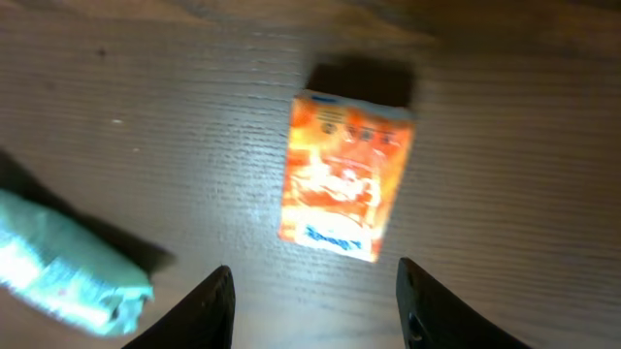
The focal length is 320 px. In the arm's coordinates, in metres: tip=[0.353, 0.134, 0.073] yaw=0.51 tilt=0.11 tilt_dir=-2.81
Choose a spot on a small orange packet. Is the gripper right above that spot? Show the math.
Small orange packet: pixel (350, 134)
Going straight down, the gripper lands at: (320, 206)
Gap right in the image ≈ 0.012 m
Gap up in the image ≈ 0.033 m
Image right, in the arm's axes = (cos(yaw), sin(yaw)) = (cos(0.51), sin(0.51)) = (0.873, 0.488)
Image up, in the arm's axes = (-sin(yaw), cos(yaw)) = (-0.488, 0.873)
Move = gap right * image right + gap up * image up = 0.012 * (0.873, 0.488) + 0.033 * (-0.488, 0.873) = (-0.006, 0.035) m
New position = tip + move = (0.353, 0.134) + (-0.006, 0.035) = (0.347, 0.169) m
Distance to move = sqrt((-0.006)^2 + 0.035^2) = 0.036 m
Lined up (within 0.02 m)? 0.036 >= 0.02, so no
